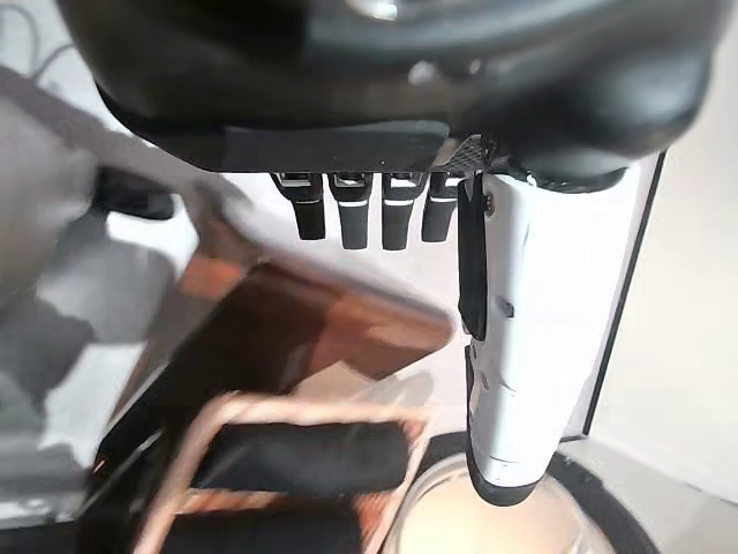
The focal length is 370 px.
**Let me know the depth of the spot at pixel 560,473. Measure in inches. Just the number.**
22.4

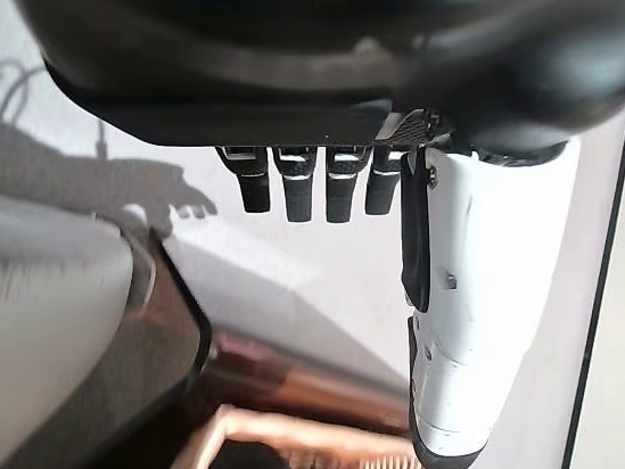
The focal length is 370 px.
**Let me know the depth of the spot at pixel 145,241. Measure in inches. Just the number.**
20.9

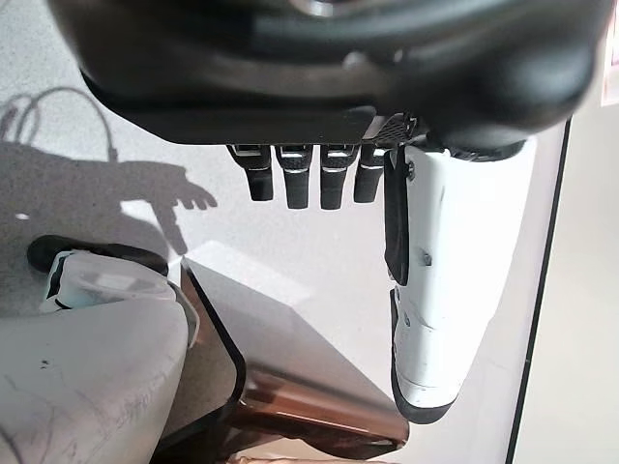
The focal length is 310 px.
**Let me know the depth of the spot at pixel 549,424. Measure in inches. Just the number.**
62.0

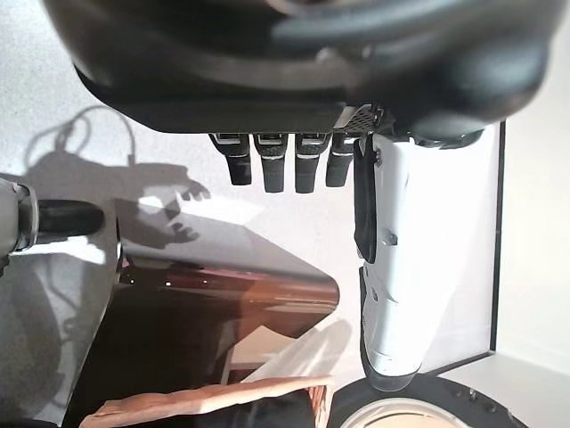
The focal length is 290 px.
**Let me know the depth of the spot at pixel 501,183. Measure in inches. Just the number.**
68.8

